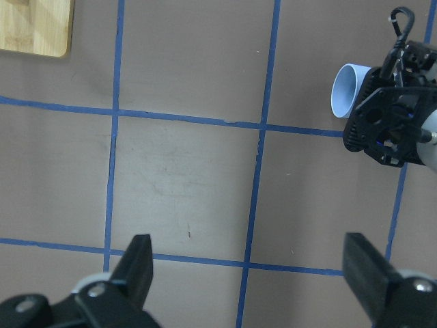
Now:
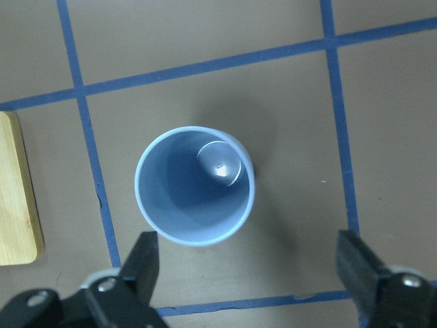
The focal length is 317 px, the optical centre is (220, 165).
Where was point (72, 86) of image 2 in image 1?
out of view
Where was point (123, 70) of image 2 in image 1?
out of view
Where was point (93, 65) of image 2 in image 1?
out of view
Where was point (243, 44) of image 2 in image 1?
out of view
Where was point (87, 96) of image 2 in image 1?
out of view
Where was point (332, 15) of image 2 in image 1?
out of view
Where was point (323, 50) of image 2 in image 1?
out of view
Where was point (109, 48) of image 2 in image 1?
out of view
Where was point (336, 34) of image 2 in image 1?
out of view
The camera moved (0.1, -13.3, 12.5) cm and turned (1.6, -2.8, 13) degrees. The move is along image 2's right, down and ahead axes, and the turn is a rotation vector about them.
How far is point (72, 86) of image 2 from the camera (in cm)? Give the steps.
In image 1: out of view, so can't triangulate
Estimated depth ~ 33.2 cm
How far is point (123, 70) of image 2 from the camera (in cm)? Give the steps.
In image 1: out of view, so can't triangulate
Estimated depth ~ 32.6 cm
